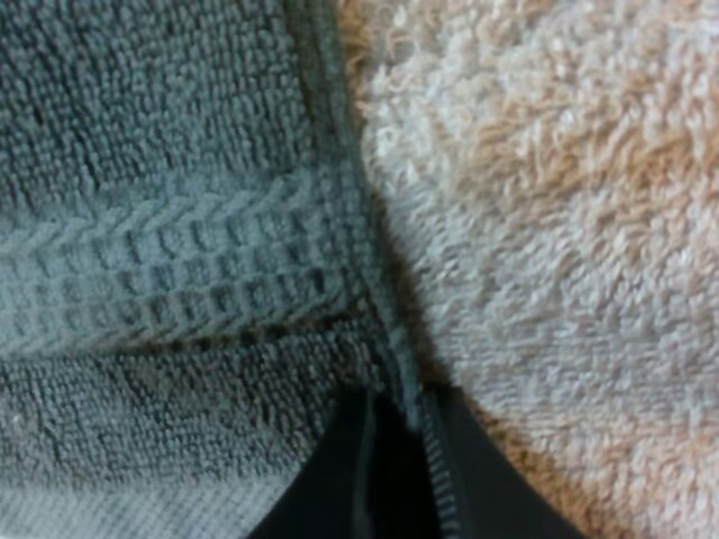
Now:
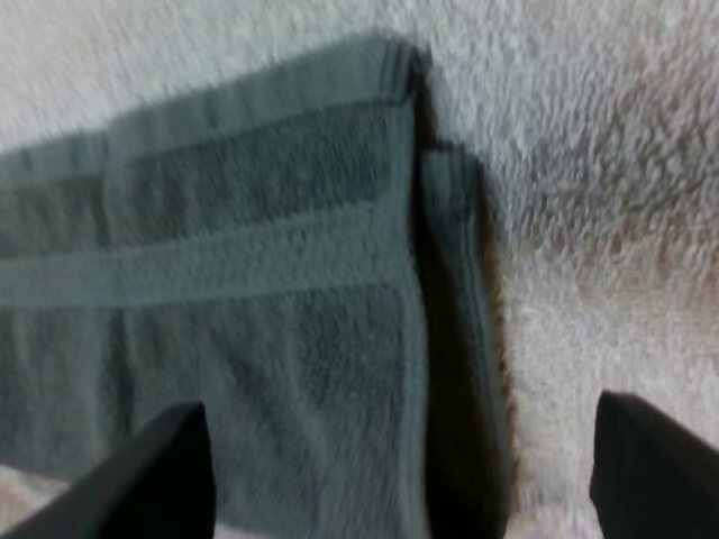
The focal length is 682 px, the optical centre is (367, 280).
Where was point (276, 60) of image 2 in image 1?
out of view
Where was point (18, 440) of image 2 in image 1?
out of view
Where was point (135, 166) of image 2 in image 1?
out of view
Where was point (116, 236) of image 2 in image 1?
out of view
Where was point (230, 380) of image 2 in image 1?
out of view
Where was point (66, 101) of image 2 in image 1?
out of view
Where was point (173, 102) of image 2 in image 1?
out of view
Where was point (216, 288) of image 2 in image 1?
out of view
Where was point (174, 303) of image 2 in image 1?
out of view
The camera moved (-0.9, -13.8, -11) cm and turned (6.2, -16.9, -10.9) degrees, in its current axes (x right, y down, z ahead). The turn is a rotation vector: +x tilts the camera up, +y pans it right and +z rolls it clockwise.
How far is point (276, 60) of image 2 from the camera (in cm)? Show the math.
Match in image 1: out of view, so can't triangulate
Depth by eye: about 23.2 cm
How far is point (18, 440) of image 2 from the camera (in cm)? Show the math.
Match in image 1: out of view, so can't triangulate
Depth by eye: about 39.1 cm
